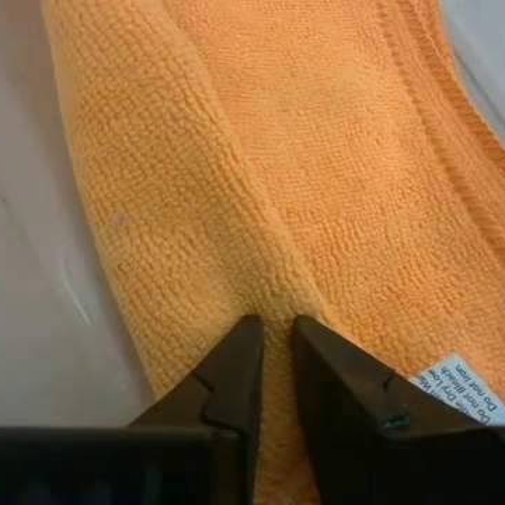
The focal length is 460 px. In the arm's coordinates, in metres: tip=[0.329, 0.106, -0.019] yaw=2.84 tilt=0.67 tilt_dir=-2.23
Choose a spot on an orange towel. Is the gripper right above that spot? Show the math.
Orange towel: pixel (272, 302)
Spot straight below the gripper: (271, 333)
Error right in the image ≈ -0.003 m
Error up in the image ≈ 0.006 m
Image right, in the arm's axes = (cos(yaw), sin(yaw)) = (cos(2.84), sin(2.84)) = (-0.955, 0.297)
Image up, in the arm's axes = (-sin(yaw), cos(yaw)) = (-0.297, -0.955)
Move = error right · image right + error up · image up = -0.003 · (-0.955, 0.297) + 0.006 · (-0.297, -0.955) = (0.001, -0.007) m
Goal = tip + move = (0.329, 0.106) + (0.001, -0.007) = (0.330, 0.099) m
Length of the move = √(0.001² + (-0.007)²) = 0.007 m
Lined up (within 0.02 m)? 0.007 < 0.02, so yes
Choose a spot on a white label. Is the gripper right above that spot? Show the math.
White label: pixel (466, 390)
Spot straight below the gripper: (271, 333)
Error right in the image ≈ 0.053 m
Error up in the image ≈ -0.014 m
Image right, in the arm's axes = (cos(yaw), sin(yaw)) = (cos(2.84), sin(2.84)) = (-0.955, 0.297)
Image up, in the arm's axes = (-sin(yaw), cos(yaw)) = (-0.297, -0.955)
Move = error right · image right + error up · image up = 0.053 · (-0.955, 0.297) + (-0.014) · (-0.297, -0.955) = (-0.046, 0.029) m
Goal = tip + move = (0.329, 0.106) + (-0.046, 0.029) = (0.283, 0.135) m
Length of the move = √((-0.046)² + 0.029²) = 0.054 m
Lined up (within 0.02 m)? 0.054 ≥ 0.02, so no
